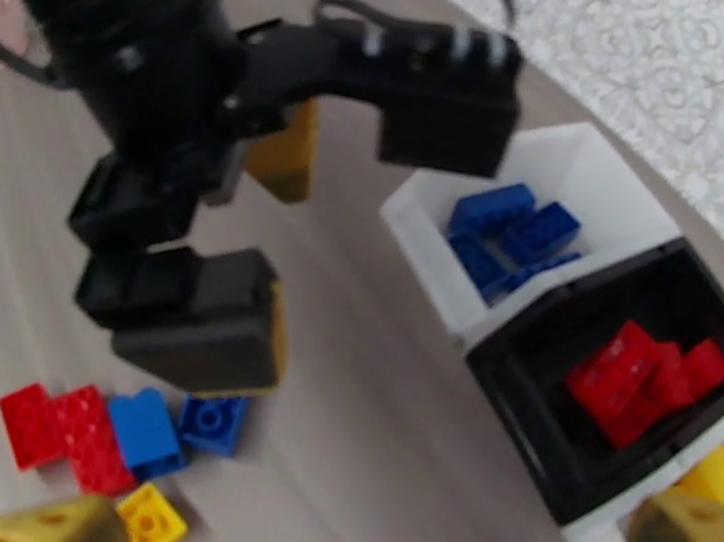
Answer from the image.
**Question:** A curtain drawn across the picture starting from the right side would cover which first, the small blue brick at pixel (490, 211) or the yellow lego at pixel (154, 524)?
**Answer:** the small blue brick

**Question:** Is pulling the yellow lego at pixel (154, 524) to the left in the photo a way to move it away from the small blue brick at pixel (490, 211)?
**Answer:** yes

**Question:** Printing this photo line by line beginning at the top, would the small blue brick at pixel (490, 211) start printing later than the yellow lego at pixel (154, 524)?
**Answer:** no

